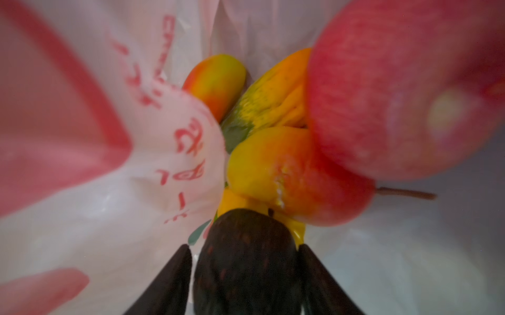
[request] By how much, and which way, is the yellow-orange pepper @ (281, 92) off to the side of the gripper in centimetres? Answer in a sentence.
[reply] Measured sideways from the fingers, the position of the yellow-orange pepper @ (281, 92) is 2.3 centimetres to the right.
[request] Please estimate how far the yellow-orange pepper @ (281, 92) lies ahead of the gripper tips along its pointing axis. Give it in centimetres. Answer in a sentence.
[reply] The axial distance from the jaws to the yellow-orange pepper @ (281, 92) is 4.7 centimetres.
[request] Determine how far the end effector tips are from the dark avocado @ (245, 261). Give it in centimetres. Answer in a sentence.
[reply] The distance separating the dark avocado @ (245, 261) from the fingertips is 2.5 centimetres.
